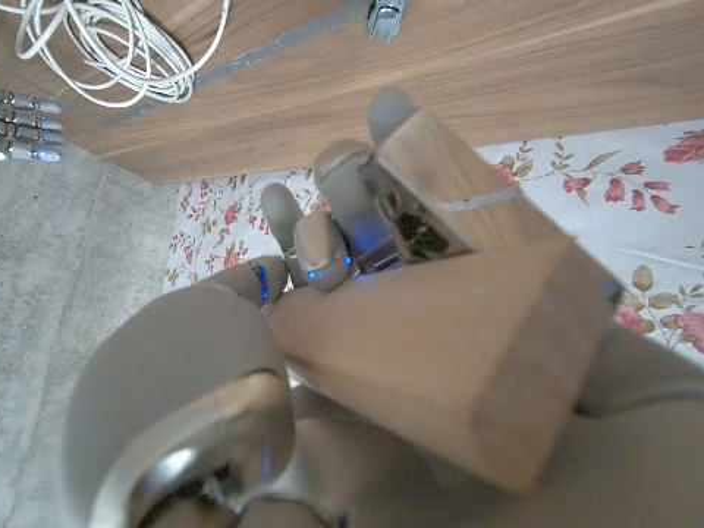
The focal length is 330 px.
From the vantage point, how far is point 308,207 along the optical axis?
67.9cm

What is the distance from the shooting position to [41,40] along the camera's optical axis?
35.9 cm

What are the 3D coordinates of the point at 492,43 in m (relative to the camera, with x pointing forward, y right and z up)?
(0.356, 0.135, 0.201)

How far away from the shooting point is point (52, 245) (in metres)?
0.717

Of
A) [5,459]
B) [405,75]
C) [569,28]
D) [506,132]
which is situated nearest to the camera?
[569,28]

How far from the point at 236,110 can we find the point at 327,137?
0.156 meters

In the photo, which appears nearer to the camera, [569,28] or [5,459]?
[569,28]

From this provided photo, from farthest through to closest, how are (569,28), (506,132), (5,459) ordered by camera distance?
(5,459) > (506,132) > (569,28)

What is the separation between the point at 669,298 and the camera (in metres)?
0.399

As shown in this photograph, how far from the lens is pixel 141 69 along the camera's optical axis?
447 millimetres

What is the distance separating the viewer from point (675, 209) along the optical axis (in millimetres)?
415

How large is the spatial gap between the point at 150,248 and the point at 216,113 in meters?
0.602

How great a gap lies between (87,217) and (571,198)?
1035mm

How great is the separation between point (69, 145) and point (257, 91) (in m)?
0.645

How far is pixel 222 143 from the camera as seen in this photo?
0.629 meters

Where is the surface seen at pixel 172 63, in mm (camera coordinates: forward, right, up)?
(406, -238, 244)

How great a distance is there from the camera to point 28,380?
0.686 metres

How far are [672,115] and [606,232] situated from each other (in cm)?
12.9

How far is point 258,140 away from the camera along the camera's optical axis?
0.599 meters

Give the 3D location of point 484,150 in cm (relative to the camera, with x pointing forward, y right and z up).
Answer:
(52.8, 19.2, 15.5)

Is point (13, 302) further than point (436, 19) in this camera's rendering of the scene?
Yes

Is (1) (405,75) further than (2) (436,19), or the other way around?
(1) (405,75)

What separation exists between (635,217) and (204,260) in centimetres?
81.2
